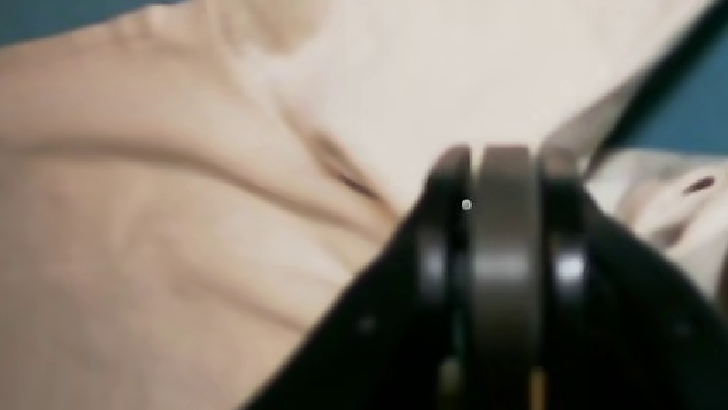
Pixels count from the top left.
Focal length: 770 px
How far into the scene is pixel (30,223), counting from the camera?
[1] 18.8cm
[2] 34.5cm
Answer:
[2]
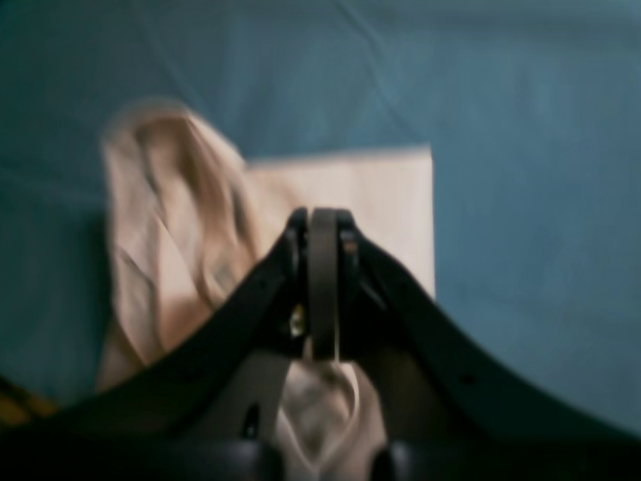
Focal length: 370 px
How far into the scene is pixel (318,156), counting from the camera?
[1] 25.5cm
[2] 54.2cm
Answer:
[1]
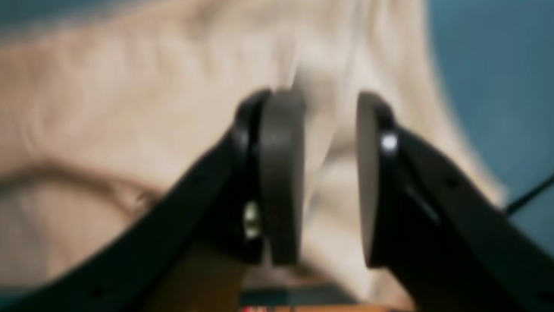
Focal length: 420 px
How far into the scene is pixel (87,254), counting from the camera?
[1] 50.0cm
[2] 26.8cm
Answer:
[2]
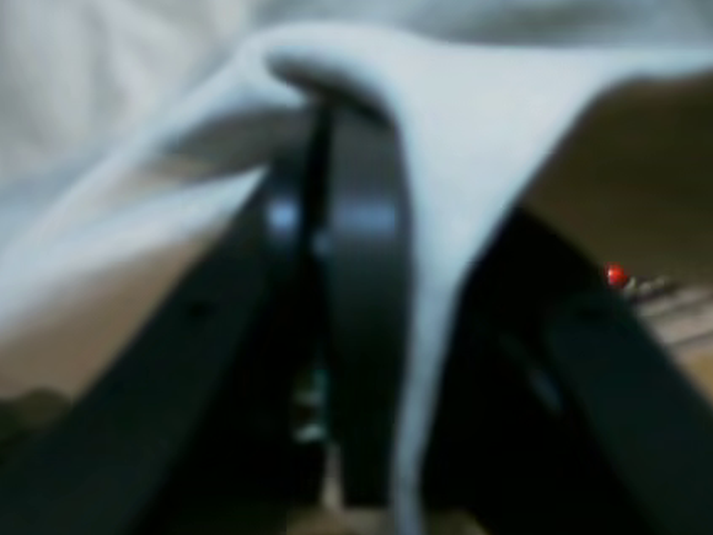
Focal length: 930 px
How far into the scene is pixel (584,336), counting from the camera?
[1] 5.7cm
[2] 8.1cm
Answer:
[2]
